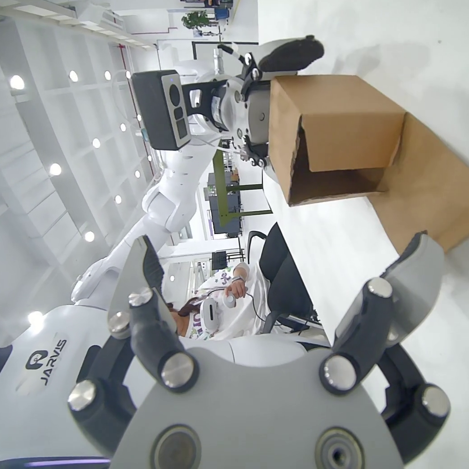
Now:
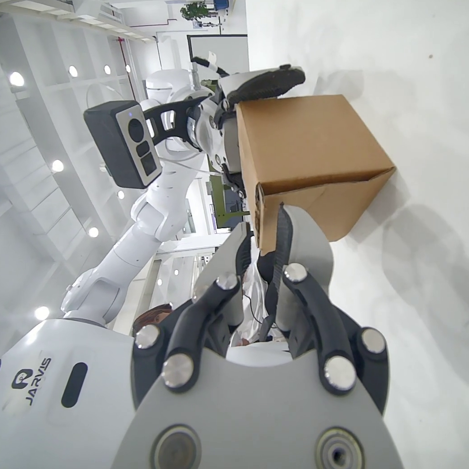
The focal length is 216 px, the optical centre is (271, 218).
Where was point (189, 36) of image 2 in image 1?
[193, 42]
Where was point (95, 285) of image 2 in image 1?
[105, 274]
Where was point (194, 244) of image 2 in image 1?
[191, 250]
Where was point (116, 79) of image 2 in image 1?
[116, 85]
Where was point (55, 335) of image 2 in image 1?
[67, 318]
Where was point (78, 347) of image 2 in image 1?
[93, 330]
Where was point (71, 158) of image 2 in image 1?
[69, 162]
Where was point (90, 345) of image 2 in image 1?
[102, 328]
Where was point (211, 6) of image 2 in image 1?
[212, 15]
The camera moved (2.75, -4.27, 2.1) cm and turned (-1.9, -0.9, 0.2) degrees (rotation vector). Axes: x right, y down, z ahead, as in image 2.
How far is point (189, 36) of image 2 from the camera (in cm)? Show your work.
Match in image 1: (193, 42)
Lens distortion: too large to triangulate
Estimated depth ≈ 127.3 cm
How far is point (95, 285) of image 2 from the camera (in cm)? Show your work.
Match in image 1: (105, 274)
Lens distortion: too large to triangulate
Estimated depth ≈ 50.3 cm
